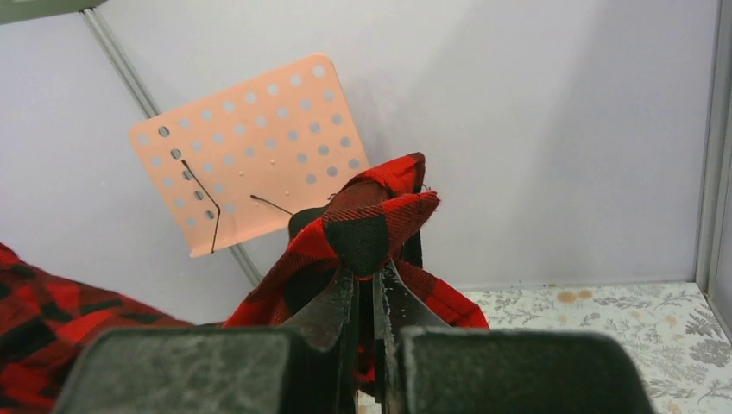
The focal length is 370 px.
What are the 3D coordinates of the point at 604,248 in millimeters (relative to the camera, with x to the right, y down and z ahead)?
(526, 84, 829)

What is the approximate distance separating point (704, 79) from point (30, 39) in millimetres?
1276

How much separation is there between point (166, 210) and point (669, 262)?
122.7 cm

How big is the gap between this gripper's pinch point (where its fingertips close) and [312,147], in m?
0.55

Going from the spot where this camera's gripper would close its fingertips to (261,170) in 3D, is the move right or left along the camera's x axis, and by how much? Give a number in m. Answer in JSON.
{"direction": "left", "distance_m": 0.200}

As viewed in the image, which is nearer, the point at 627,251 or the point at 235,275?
the point at 627,251

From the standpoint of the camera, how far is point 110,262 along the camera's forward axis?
86.9 cm

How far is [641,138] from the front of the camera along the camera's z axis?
687 mm

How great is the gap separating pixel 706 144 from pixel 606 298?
1.196 feet

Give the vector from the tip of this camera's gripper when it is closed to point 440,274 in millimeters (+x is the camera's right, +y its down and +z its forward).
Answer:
(194, 154, 868)

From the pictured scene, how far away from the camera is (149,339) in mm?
33

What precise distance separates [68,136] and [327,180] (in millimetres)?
608

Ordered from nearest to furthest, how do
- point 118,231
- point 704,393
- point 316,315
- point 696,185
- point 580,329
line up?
point 316,315 → point 704,393 → point 696,185 → point 580,329 → point 118,231

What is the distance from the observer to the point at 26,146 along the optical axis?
0.75 meters

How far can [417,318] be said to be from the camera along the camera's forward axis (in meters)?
0.08

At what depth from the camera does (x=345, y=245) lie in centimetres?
12.0

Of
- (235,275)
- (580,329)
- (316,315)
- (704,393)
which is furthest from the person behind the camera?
(235,275)

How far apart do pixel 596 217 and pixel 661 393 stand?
341mm

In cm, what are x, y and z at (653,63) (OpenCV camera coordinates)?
(47.8, -24.9, 62.0)

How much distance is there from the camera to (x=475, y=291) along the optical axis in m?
0.98

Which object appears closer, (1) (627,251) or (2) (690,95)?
(2) (690,95)

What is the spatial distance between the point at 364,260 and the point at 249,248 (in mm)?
1165

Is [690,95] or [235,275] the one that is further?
[235,275]

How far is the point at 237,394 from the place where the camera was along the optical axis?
3.0 cm

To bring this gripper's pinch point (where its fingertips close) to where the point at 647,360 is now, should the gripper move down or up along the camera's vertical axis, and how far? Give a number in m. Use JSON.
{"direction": "down", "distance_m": 0.259}

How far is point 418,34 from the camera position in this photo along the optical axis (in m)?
0.71

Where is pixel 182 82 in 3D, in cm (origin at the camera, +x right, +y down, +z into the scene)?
(-46.3, -31.9, 91.7)
